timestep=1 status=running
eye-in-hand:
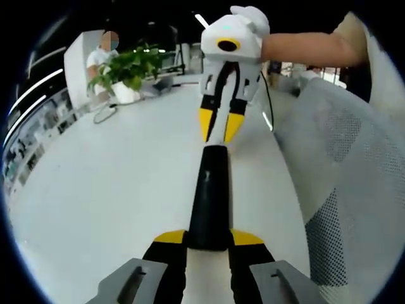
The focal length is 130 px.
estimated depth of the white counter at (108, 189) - 165 mm
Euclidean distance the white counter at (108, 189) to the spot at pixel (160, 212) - 105 mm
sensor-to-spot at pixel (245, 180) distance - 173 mm
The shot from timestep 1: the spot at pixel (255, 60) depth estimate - 131 mm
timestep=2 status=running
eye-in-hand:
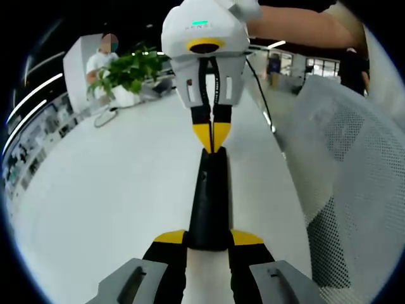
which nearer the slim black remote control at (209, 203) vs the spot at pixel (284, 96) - The slim black remote control at (209, 203)
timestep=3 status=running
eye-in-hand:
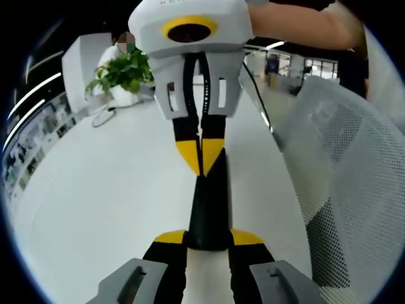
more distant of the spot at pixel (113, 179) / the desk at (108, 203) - The spot at pixel (113, 179)
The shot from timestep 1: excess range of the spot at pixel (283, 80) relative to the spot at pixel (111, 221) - 2228 mm
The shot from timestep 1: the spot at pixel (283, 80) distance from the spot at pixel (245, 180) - 3384 mm
